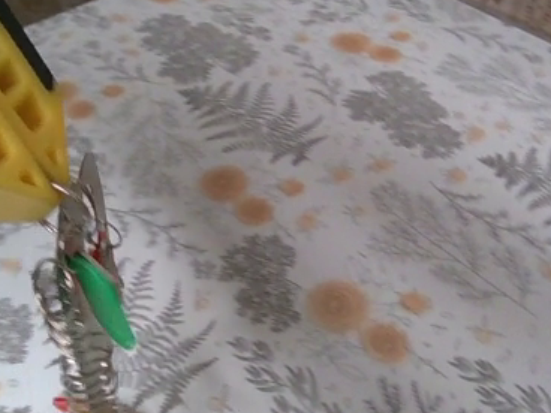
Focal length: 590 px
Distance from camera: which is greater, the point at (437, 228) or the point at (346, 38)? point at (346, 38)
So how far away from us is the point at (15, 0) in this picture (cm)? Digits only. 71.4
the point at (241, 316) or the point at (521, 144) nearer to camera point at (241, 316)
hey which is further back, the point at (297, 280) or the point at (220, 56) point at (220, 56)
